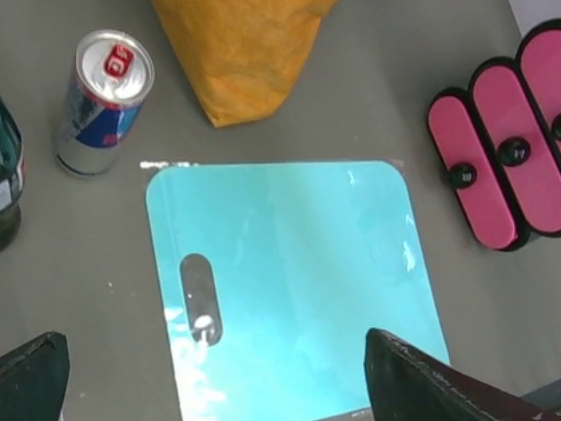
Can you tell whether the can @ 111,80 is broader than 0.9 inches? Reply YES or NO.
YES.
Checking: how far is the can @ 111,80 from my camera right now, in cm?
33 centimeters.
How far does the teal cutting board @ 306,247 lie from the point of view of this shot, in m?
0.52 meters.
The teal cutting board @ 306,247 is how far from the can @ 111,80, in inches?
10 inches.
